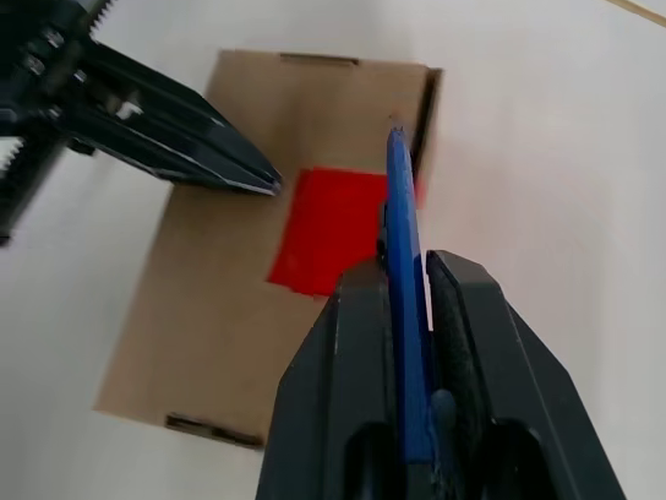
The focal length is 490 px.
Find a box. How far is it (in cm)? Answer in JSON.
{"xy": [240, 326], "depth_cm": 13.7}
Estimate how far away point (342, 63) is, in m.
0.17
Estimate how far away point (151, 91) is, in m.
0.15
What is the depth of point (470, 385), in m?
0.06
